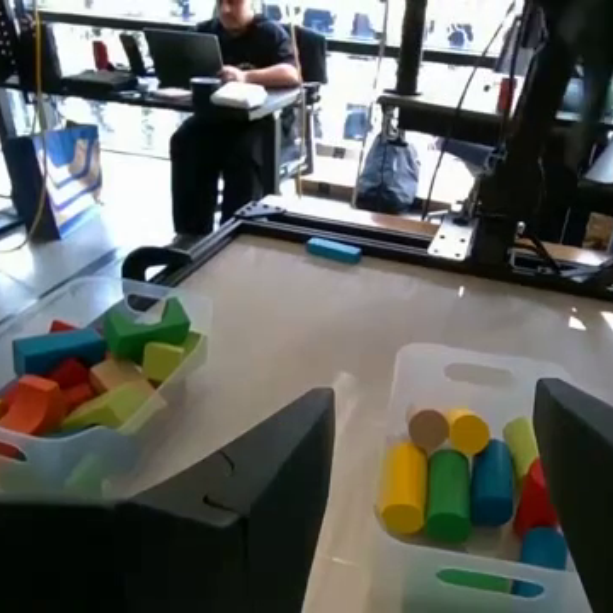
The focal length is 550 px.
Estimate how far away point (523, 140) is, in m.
0.629
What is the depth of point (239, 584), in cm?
5.5
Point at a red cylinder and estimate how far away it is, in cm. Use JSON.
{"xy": [535, 516], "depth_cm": 36.4}
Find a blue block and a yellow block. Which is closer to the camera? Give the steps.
Blue block: pixel (43, 349), depth ≈ 41.7 cm
Yellow block: pixel (402, 492), depth ≈ 37.6 cm
Compare the depths: 37.6 < 41.7
Closer: yellow block
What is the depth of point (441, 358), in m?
0.448
